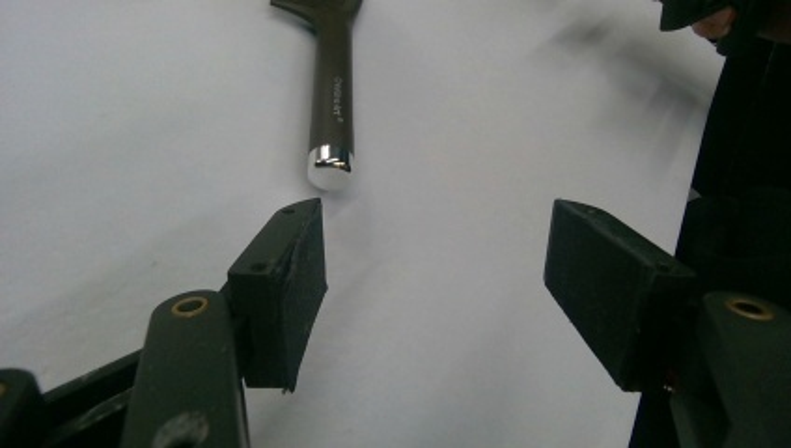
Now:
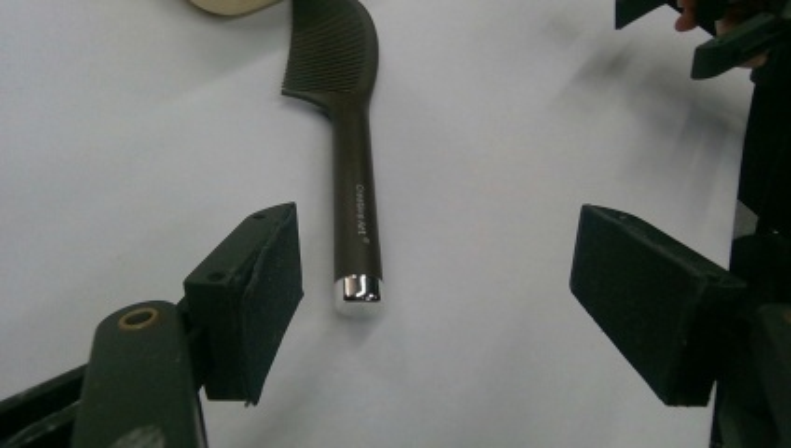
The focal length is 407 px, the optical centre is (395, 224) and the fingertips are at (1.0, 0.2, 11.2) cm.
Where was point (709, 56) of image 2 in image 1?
[675, 7]
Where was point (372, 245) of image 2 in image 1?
[345, 125]
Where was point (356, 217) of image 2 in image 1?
[332, 102]
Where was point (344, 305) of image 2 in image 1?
[315, 172]
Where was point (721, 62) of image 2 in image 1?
[686, 14]
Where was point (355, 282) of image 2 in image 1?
[327, 151]
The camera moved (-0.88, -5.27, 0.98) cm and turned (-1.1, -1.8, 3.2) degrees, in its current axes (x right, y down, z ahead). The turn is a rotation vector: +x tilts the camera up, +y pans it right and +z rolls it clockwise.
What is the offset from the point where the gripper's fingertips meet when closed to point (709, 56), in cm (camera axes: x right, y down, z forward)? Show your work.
Same point in image 1: (675, 7)
Lens distortion: small
With the camera's turn undone = (675, 7) rotated by (1.1, 1.8, -3.2) degrees = (684, -24)
Parallax in y = -24 - 56 = -80 px
Pixels from centre = -24 - 224 = -248 px
Depth = (focal length × move down - pixels from centre × move ahead) / parallax = (407 × (-5.27) - (-248) × 0.98) / (-80) = (-2144.89 - (-243.04)) / (-80) = -1901.85 / (-80) = 23.8 cm
Right of the camera ≈ 18.6 cm
Down from the camera ≈ -9.9 cm
Offset = (right, down, depth) - fingertips = (18.6, -9.9, 23.8) - (1.0, 0.2, 11.2) = (17.6, -10.1, 12.6) cm
Between the fingers? no
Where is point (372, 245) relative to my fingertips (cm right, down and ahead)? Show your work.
Same point in image 1: (345, 125)
Lens distortion: small
With the camera's turn undone = (345, 125) rotated by (1.1, 1.8, -3.2) degrees = (352, 120)
Parallax in y = 120 - 245 = -125 px
Pixels from centre = 120 - 224 = -104 px
Depth = (focal length × move down - pixels from centre × move ahead) / parallax = (407 × (-5.27) - (-104) × 0.98) / (-125) = (-2144.89 - (-101.92)) / (-125) = -2042.97 / (-125) = 16.3 cm
Right of the camera = (x - centre x) × depth / focal length = (372 - 395) × 16.3 / 407 = -0.9 cm
Down from the camera = (y - centre y) × depth / focal length = (245 - 224) × 16.3 / 407 = 0.8 cm
Offset = (right, down, depth) - fingertips = (-0.9, 0.8, 16.3) - (1.0, 0.2, 11.2) = (-1.9, 0.6, 5.1) cm
Between the fingers? no
